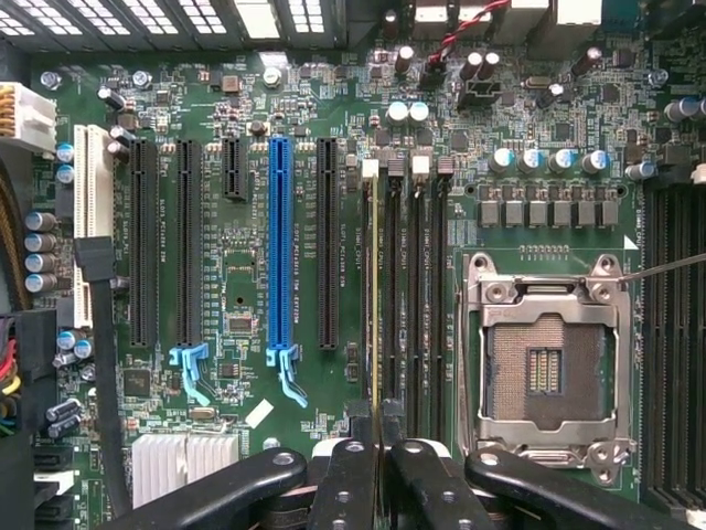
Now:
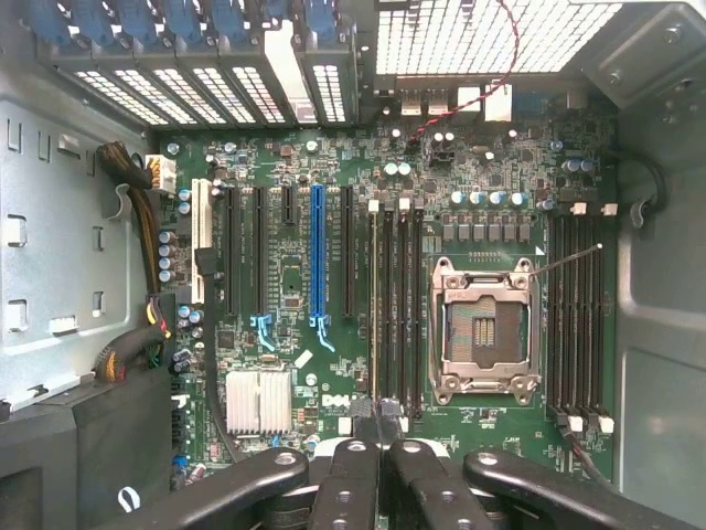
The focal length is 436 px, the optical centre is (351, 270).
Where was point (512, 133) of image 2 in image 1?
[593, 52]
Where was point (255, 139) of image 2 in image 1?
[182, 67]
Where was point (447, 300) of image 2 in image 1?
[487, 322]
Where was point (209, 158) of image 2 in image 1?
[102, 93]
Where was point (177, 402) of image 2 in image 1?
[53, 486]
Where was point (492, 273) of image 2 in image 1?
[558, 278]
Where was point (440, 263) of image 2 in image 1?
[475, 262]
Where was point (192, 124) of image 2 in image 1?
[75, 36]
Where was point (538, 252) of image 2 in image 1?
[629, 245]
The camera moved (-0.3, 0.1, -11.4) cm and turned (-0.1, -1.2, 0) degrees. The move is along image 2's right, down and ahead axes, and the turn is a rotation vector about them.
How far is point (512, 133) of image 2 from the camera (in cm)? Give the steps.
In image 1: (593, 52)
Lens distortion: small
With the camera's turn undone = (593, 52) rotated by (0.1, 1.2, 0) degrees = (605, 48)
Disparity in x = 605 - 512 = 93 px
Pixels from centre = 605 - 351 = 254 px
Depth = (focal length * move right - pixels from centre * move ahead) / disparity = (436 * (-0.3) - 254 * (-11.4)) / 93 = (-130.8 - (-2895.6)) / 93 = 2764.8 / 93 = 29.7 cm
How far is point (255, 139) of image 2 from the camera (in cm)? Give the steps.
In image 1: (182, 67)
Lens distortion: small
With the camera's turn undone = (182, 67) rotated by (0.1, 1.2, 0) degrees = (192, 68)
Disparity in y = 68 - 139 = -71 px
Pixels from centre = 68 - 270 = -202 px
Depth = (focal length * move down - pixels from centre * move ahead) / disparity = (436 * 0.1 - (-202) * (-11.4)) / (-71) = (43.6 - 2302.8) / (-71) = -2259.2 / (-71) = 31.8 cm
